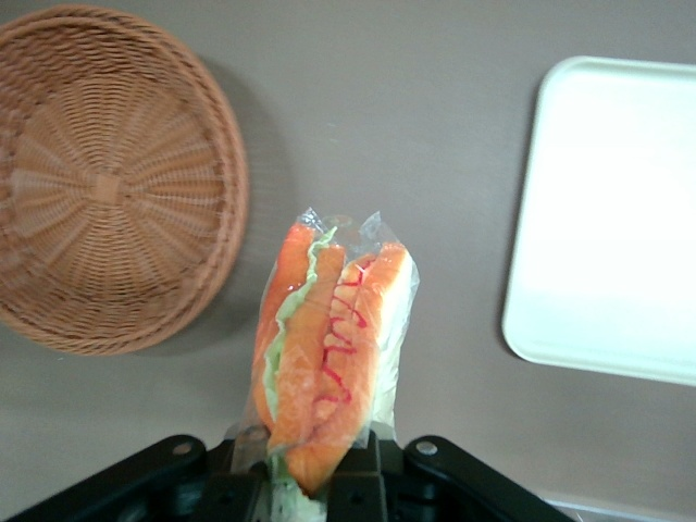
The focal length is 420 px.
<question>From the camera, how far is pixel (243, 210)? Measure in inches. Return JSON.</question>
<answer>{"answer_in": 13.5}</answer>
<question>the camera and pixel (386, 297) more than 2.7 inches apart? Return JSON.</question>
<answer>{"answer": true}</answer>
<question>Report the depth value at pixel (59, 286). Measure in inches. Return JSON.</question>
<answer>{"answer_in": 16.0}</answer>
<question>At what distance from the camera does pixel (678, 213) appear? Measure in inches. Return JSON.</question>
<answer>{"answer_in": 14.4}</answer>
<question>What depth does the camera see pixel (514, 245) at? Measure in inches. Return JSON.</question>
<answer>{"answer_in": 15.0}</answer>
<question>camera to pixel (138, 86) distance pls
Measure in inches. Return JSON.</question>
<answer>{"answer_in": 15.1}</answer>
